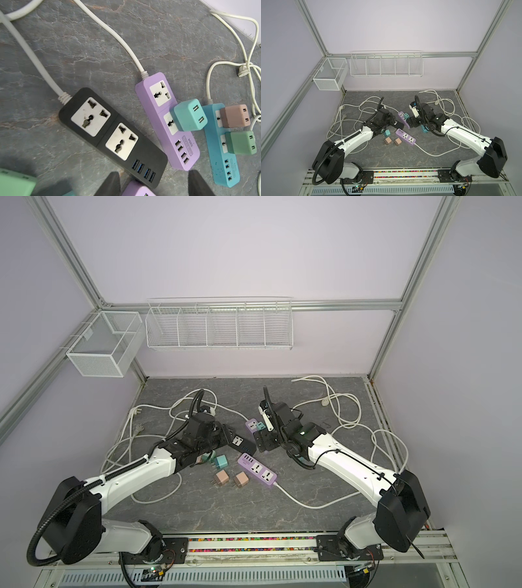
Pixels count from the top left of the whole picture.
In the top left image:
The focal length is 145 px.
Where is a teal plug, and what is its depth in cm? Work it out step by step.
Position in the image: (189, 115)
Endpoints: (175, 123), (203, 110)
Size in pixels = √((203 - 175)² + (123 - 110)²) = 31 px
True size ≈ 4.8 cm
Distance = focal length × true size / size in pixels = 145 × 4.8 / 31 = 22.5 cm
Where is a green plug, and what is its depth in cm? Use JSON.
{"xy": [240, 142], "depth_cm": 28.4}
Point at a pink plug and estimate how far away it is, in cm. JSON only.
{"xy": [234, 115], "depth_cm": 29.2}
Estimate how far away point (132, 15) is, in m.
0.28
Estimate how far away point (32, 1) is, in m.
0.19
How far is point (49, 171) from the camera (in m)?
0.17
